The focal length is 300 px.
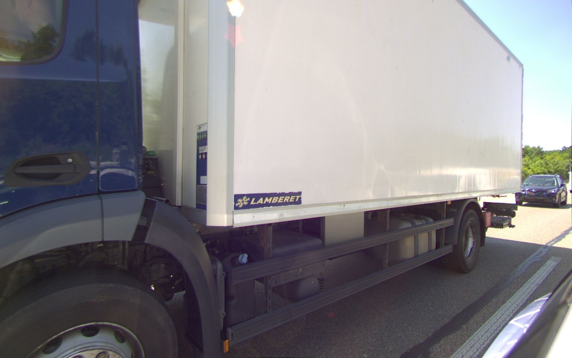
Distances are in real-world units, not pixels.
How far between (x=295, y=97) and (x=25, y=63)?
1.51m

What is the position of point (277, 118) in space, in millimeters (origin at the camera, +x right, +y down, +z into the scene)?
(-29, -363, 1957)

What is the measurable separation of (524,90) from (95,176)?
26.8 feet

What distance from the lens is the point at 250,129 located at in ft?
5.69

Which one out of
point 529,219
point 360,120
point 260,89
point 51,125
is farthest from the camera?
point 529,219

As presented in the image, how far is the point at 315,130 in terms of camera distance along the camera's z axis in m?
2.18

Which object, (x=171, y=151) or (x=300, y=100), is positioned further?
(x=171, y=151)

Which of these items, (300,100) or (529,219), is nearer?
(300,100)

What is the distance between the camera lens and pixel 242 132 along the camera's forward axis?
1.88 m

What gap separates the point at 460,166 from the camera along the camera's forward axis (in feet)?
13.7

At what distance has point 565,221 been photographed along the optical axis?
10.2 m

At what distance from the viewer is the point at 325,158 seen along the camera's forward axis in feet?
7.56

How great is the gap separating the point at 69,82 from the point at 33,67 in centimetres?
15

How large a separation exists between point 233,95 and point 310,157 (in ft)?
2.29

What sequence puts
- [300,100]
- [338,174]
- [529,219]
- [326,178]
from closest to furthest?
[300,100]
[326,178]
[338,174]
[529,219]

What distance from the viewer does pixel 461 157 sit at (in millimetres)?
4211

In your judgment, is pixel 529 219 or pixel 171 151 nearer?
pixel 171 151

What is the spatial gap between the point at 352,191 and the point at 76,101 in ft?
6.82

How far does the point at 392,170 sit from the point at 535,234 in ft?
24.7

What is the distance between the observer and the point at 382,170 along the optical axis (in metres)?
2.93

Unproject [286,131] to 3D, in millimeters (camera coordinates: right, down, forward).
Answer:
(31, -307, 2135)

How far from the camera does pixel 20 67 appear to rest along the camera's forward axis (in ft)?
4.39

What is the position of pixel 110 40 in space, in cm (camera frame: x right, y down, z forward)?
(-88, -66, 151)
